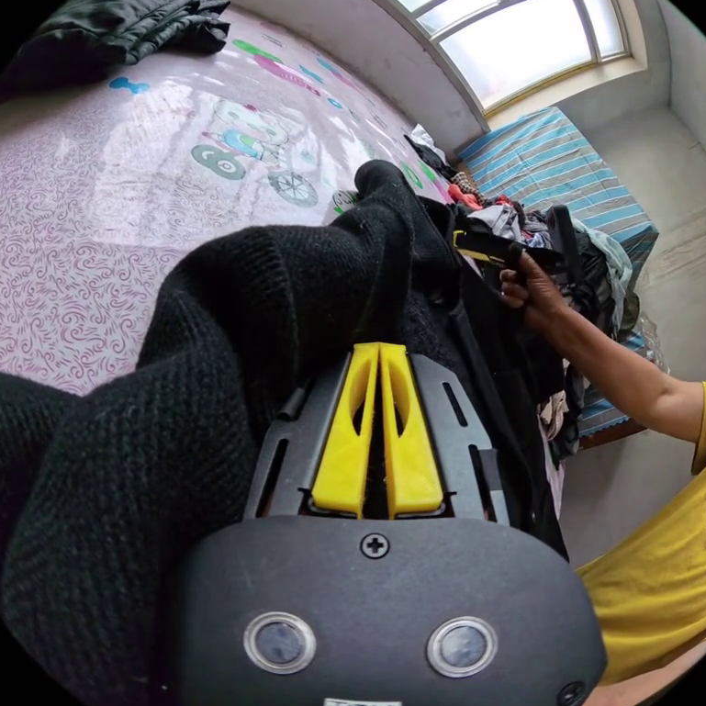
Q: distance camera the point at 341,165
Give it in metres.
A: The distance between the lens and the point at 341,165 is 0.27m.
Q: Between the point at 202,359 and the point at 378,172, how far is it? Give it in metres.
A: The real-world distance between the point at 378,172 and the point at 202,359 is approximately 0.21m.
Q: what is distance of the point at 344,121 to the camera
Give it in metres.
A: The range from the camera to the point at 344,121 is 0.36m.
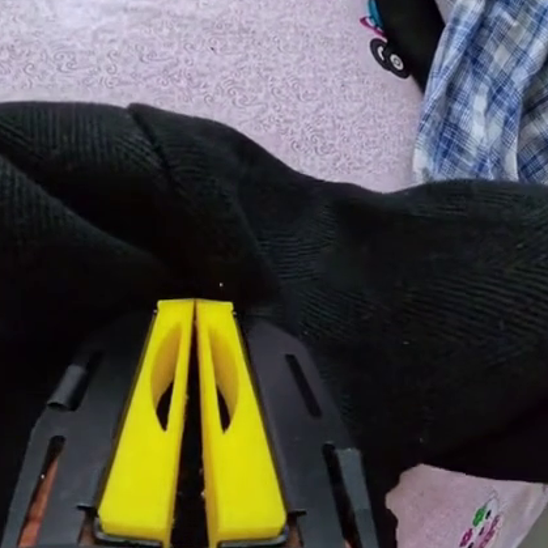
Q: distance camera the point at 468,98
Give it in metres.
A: The distance between the lens and the point at 468,98 is 0.22m.
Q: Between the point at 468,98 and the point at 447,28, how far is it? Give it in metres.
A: The real-world distance between the point at 447,28 and the point at 468,98 is approximately 0.05m.
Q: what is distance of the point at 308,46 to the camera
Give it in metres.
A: The range from the camera to the point at 308,46 is 0.23m.
